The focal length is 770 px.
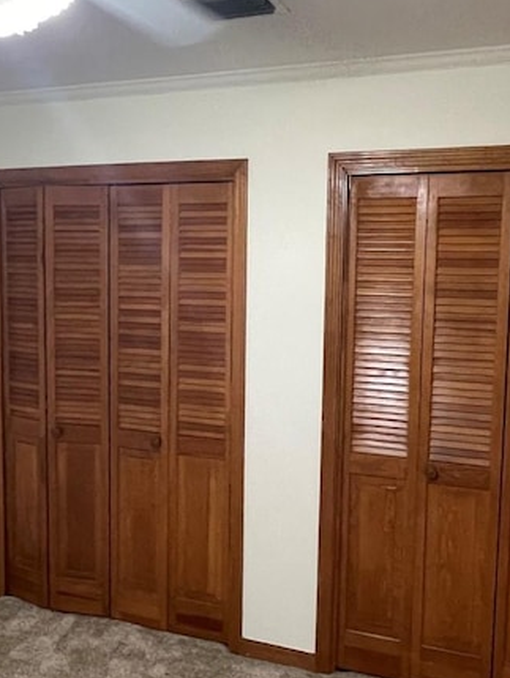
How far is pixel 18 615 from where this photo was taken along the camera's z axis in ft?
11.4

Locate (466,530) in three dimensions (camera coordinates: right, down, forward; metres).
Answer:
(0.78, 0.71, 2.87)

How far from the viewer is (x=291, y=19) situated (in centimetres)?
224

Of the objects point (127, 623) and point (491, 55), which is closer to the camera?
point (491, 55)

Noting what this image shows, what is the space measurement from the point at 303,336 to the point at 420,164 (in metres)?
0.77

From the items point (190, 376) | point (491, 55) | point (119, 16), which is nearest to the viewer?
point (119, 16)

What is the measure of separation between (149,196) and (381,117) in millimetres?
1000

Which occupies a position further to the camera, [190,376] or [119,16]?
[190,376]

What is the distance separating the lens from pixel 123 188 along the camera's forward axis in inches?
127

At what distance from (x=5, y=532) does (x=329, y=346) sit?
1.86 m

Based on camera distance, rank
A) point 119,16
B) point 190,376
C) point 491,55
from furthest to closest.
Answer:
point 190,376
point 491,55
point 119,16

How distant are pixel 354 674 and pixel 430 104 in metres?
2.19

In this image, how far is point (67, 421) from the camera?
3.45m

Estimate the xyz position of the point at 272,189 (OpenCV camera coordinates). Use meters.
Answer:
(0.07, -0.58, 2.98)

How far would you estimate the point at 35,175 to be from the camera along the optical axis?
3.36m

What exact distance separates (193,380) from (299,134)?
1.08 meters

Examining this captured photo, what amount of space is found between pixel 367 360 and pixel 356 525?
0.65 metres

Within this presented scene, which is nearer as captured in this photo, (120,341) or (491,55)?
(491,55)

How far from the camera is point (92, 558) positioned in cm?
346

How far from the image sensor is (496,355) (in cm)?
276

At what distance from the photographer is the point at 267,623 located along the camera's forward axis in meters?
3.15

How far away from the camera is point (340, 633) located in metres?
3.06

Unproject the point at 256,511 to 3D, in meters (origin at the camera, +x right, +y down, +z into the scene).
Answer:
(0.00, 0.70, 3.13)
